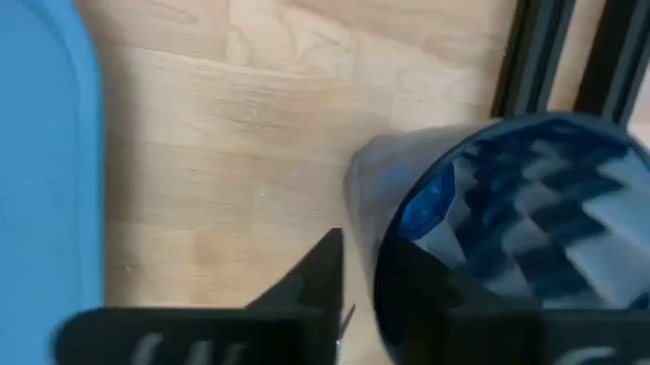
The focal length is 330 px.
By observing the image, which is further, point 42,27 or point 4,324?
point 4,324

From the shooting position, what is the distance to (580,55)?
7.36 inches

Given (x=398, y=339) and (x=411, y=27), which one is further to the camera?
(x=411, y=27)

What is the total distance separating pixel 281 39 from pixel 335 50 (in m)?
0.029

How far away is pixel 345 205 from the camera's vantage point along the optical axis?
0.197m

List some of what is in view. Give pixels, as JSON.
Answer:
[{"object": "translucent dark-blue plastic cup", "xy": [508, 223]}]

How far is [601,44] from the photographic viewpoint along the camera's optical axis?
181mm

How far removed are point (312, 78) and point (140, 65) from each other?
88mm

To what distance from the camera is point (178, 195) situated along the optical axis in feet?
0.598

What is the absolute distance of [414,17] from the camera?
0.179 metres

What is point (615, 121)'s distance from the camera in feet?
0.619

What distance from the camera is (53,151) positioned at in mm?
167

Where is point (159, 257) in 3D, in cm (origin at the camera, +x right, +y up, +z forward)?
(-9.6, -4.2, 18.8)

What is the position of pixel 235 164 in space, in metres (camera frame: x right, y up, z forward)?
(-0.051, 0.011, 0.183)

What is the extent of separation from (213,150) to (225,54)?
0.051m

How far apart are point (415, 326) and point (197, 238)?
0.499 ft

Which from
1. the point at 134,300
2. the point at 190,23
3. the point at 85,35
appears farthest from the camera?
the point at 134,300

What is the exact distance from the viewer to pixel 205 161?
18.0 centimetres
